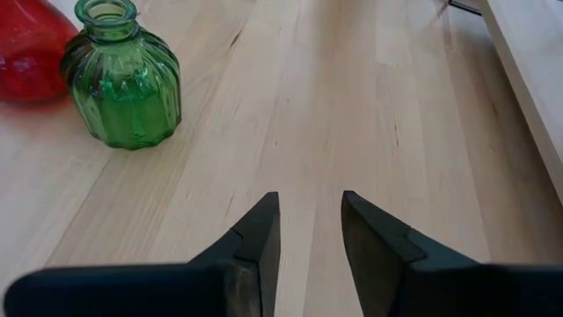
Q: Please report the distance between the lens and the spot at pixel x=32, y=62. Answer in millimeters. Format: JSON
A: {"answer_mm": 174}
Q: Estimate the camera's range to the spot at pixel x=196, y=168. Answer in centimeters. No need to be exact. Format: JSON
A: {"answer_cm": 19}
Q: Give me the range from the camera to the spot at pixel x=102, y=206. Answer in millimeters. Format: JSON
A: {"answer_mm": 167}
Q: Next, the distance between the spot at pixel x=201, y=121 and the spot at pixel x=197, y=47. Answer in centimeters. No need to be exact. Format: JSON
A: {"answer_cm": 8}
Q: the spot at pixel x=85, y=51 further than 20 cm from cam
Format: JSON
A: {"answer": false}
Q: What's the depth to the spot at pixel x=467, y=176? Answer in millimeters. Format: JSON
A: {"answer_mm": 251}
